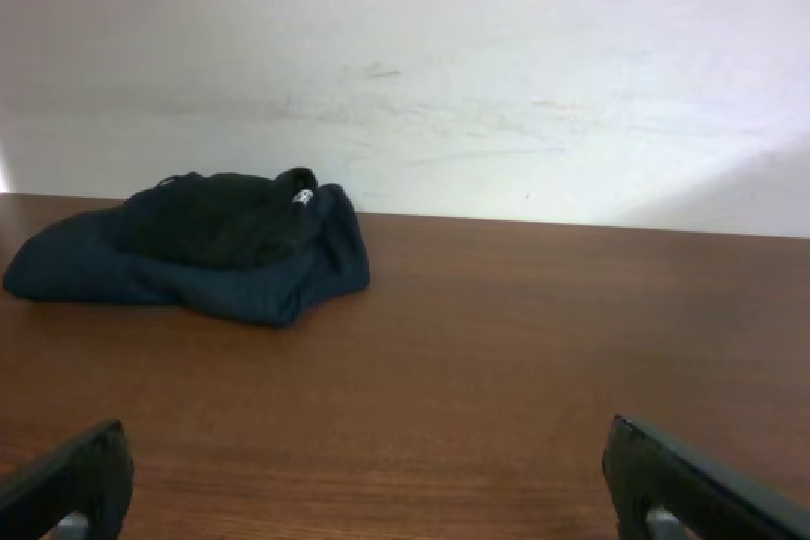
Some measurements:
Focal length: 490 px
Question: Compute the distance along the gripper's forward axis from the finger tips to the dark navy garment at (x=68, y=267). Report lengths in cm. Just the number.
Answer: 29.8

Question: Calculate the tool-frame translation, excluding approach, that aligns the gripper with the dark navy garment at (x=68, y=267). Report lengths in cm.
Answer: left by 25.8 and down by 10.6

